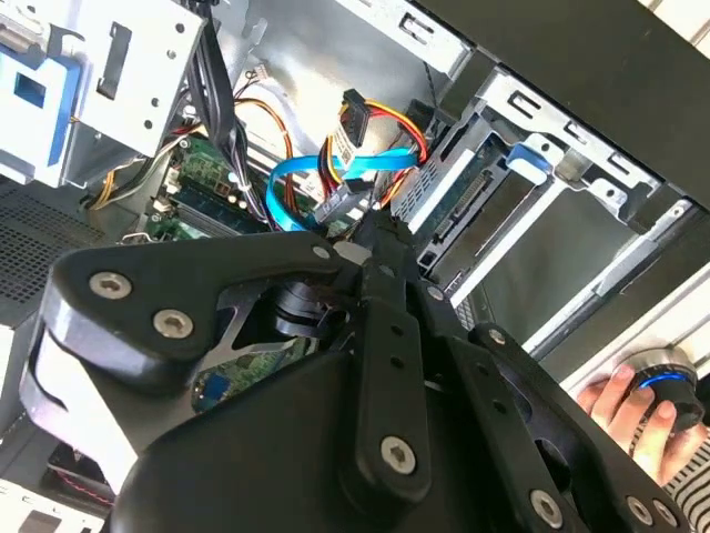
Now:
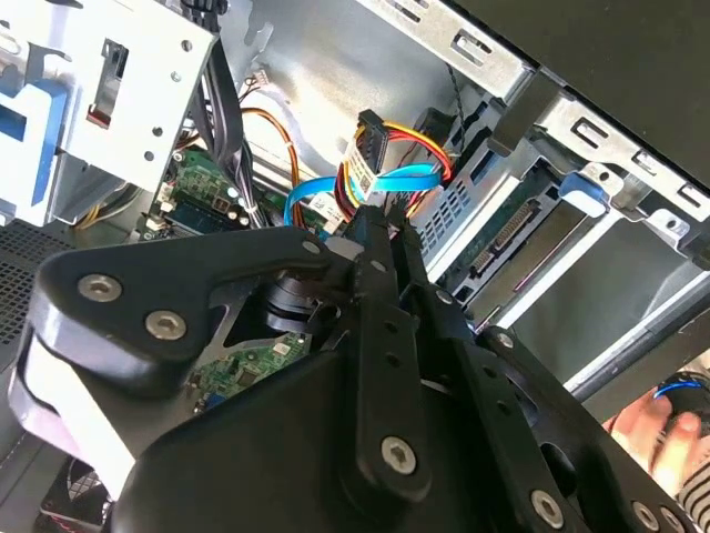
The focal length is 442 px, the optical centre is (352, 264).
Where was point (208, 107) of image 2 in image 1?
[204, 91]
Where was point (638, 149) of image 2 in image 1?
[568, 120]
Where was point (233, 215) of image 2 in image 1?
[233, 199]
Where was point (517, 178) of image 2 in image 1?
[472, 151]
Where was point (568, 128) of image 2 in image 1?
[505, 100]
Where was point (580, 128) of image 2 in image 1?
[516, 100]
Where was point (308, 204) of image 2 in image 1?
[301, 188]
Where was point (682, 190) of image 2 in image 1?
[612, 158]
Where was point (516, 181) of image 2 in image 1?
[471, 154]
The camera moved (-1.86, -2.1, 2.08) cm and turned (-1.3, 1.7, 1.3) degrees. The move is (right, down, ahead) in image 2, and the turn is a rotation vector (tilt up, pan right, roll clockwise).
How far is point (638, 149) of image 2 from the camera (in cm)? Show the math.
Match in image 1: (568, 120)
Lens distortion: small
Without the rotation = (568, 120) rotated by (1.3, -1.7, -1.3) degrees = (550, 106)
Shift in x = 550 - 638 = -88 px
Pixels from centre = 550 - 352 = 198 px
Depth = (focal length * move right - pixels from centre * move ahead) / shift = (442 * (-1.86) - 198 * 2.08) / (-88) = (-822.12 - 411.84) / (-88) = -1233.96 / (-88) = 14.0 cm
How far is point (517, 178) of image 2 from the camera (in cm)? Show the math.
Match in image 1: (472, 151)
Lens distortion: small
Without the rotation = (472, 151) rotated by (1.3, -1.7, -1.3) degrees = (456, 139)
Shift in x = 456 - 517 = -61 px
Pixels from centre = 456 - 352 = 104 px
Depth = (focal length * move right - pixels from centre * move ahead) / shift = (442 * (-1.86) - 104 * 2.08) / (-61) = (-822.12 - 216.32) / (-61) = -1038.44 / (-61) = 17.0 cm
